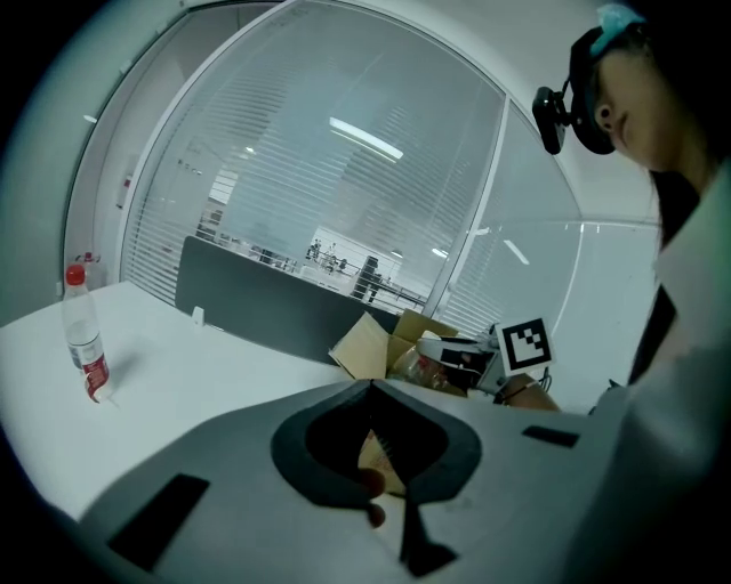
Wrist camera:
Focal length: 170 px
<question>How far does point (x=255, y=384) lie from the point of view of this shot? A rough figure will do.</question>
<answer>Approximately 35 centimetres</answer>
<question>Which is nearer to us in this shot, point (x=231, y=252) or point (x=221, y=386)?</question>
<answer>Point (x=221, y=386)</answer>
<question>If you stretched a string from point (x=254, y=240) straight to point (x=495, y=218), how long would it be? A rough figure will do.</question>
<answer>Approximately 93 centimetres</answer>
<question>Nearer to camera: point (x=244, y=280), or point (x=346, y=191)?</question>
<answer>Point (x=244, y=280)</answer>
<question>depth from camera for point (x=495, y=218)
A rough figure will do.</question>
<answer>Approximately 61 centimetres</answer>
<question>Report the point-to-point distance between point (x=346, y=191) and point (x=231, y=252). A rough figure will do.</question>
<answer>Approximately 39 centimetres</answer>
